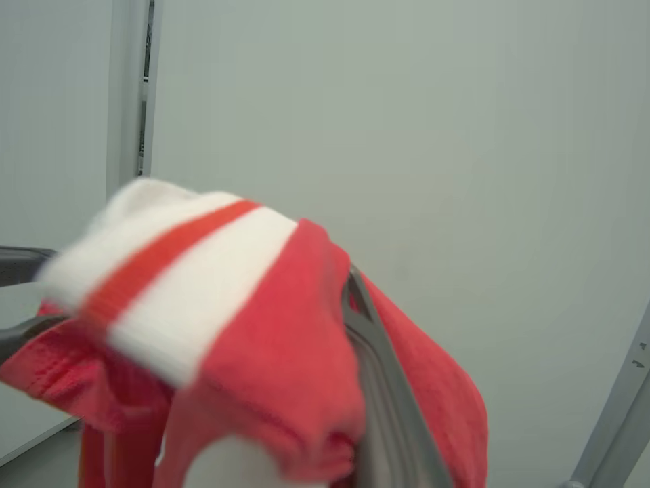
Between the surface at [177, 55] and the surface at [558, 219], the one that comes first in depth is the surface at [558, 219].
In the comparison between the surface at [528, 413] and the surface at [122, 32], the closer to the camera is the surface at [528, 413].
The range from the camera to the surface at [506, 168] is 53 cm.
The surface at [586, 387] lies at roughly 52 cm from the camera.
